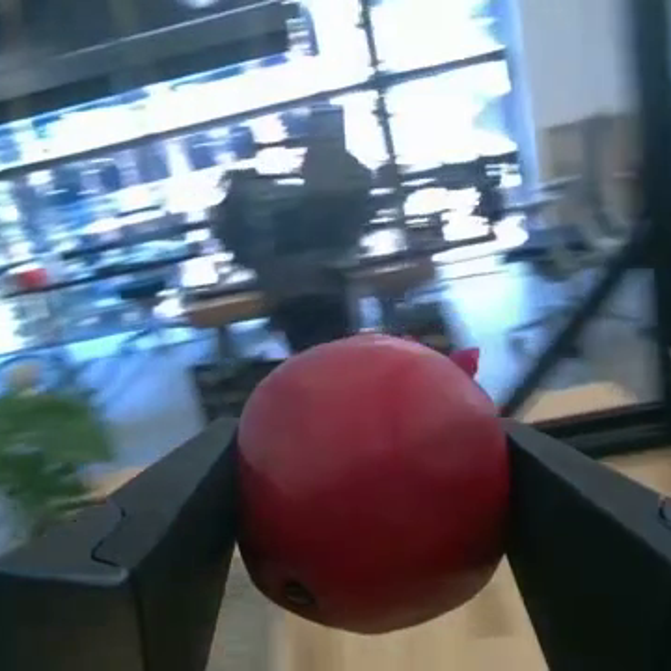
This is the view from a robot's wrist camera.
<question>Edge to edge, how wide is the red round fruit at <371, 438>, in centimetres? Reply in plain English.</question>
<answer>In reality, the red round fruit at <371, 438> is 4.0cm wide.</answer>
